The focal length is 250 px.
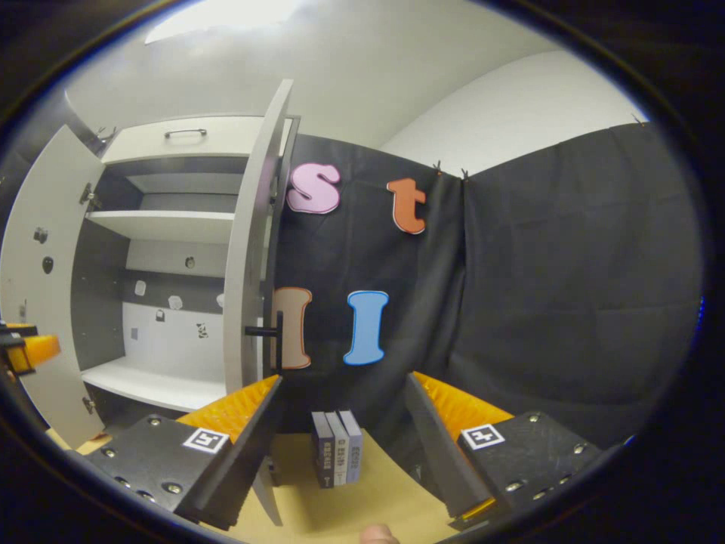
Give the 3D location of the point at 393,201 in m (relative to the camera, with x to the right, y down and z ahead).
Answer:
(0.112, -0.278, 0.811)

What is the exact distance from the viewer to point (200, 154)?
347mm

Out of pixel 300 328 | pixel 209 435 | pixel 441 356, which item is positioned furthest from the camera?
pixel 441 356

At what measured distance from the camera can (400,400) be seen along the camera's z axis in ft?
2.521

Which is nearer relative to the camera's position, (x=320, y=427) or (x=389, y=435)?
(x=320, y=427)

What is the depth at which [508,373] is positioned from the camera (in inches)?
23.04

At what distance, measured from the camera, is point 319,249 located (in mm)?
716

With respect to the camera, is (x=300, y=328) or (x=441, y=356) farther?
(x=441, y=356)

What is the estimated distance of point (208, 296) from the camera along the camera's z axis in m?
0.561

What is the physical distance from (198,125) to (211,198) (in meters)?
0.278

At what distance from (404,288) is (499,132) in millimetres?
1146

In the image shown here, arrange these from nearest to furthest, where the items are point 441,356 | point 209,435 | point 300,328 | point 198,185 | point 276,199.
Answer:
point 209,435 → point 276,199 → point 198,185 → point 300,328 → point 441,356

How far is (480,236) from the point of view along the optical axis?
799mm

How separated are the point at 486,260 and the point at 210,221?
2.647 ft

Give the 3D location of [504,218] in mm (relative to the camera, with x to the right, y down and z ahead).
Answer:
(488, -206, 713)

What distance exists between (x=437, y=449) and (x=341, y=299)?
0.657 metres

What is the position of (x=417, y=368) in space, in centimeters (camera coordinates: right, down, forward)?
(19.7, 37.8, 77.6)

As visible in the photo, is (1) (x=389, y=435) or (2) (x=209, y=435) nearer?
(2) (x=209, y=435)

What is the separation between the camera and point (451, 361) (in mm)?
794

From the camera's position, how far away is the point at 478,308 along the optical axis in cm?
75.6

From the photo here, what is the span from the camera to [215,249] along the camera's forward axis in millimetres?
579

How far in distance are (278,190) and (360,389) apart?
714 mm

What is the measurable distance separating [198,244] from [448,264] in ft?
2.615
